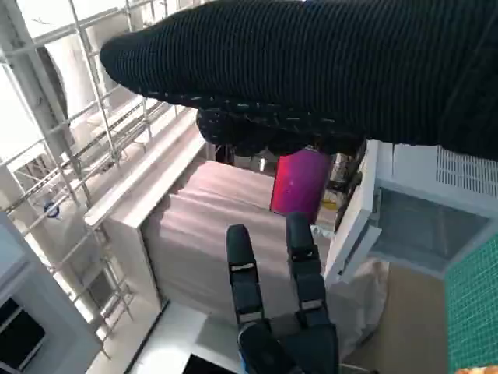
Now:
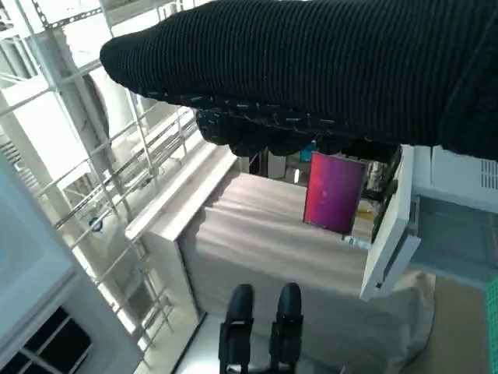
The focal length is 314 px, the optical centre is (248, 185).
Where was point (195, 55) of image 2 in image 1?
on the gripper
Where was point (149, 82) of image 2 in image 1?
on the gripper
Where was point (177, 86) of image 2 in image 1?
on the gripper
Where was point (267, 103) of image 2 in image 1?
on the gripper
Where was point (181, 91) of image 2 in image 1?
on the gripper
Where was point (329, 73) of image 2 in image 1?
on the gripper
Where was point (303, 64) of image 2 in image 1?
on the gripper
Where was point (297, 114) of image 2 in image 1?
on the gripper
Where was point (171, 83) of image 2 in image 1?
on the gripper
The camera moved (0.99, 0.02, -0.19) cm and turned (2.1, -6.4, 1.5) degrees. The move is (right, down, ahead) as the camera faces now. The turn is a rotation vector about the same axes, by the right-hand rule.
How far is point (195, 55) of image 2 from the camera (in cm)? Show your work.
In image 1: it moves with the camera, so can't triangulate
Estimated depth ≈ 7.2 cm
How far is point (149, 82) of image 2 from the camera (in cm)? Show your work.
In image 1: it moves with the camera, so can't triangulate
Estimated depth ≈ 8.0 cm
